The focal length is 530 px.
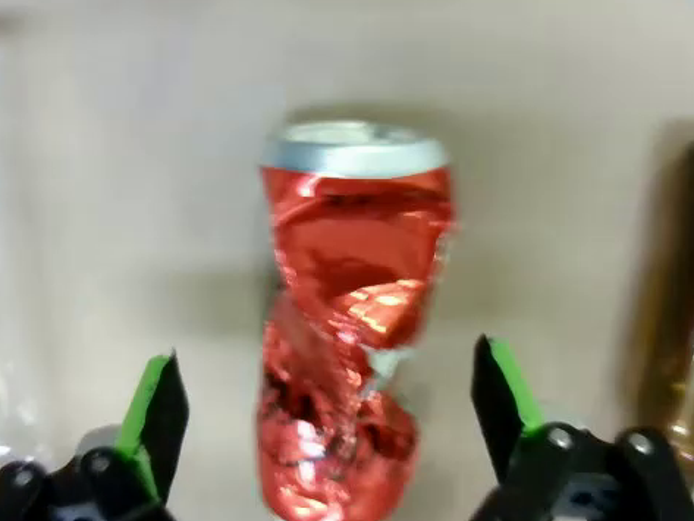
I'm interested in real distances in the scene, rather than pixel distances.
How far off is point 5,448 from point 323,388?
0.178 meters

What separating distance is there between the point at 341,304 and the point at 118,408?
125 millimetres

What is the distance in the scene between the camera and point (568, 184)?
0.553 feet

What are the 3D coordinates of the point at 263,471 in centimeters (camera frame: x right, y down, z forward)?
(-2.7, 7.0, 16.7)

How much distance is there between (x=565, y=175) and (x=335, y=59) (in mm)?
84

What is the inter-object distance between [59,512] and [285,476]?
0.084 meters

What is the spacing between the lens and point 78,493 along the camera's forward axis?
0.087 meters

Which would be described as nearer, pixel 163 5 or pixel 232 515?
pixel 163 5

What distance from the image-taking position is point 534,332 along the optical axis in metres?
0.188

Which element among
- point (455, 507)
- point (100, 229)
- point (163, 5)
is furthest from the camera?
point (455, 507)

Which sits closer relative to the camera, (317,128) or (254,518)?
(317,128)

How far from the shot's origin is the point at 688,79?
6.14 inches

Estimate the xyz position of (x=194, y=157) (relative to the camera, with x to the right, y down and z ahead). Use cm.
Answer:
(-4.8, -3.3, 16.4)

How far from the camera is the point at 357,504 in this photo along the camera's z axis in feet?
0.512

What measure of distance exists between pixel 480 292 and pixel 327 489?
0.272ft

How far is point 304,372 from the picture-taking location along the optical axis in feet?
0.497

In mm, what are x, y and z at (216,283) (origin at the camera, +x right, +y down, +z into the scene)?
(-44, 8, 179)

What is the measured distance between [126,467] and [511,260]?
13.6cm

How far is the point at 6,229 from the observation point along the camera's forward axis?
0.560ft

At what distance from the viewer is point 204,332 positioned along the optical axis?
0.186 m

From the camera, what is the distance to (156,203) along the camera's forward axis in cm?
16.9

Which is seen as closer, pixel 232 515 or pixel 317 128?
pixel 317 128

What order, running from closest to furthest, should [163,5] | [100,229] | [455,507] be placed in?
[163,5] → [100,229] → [455,507]
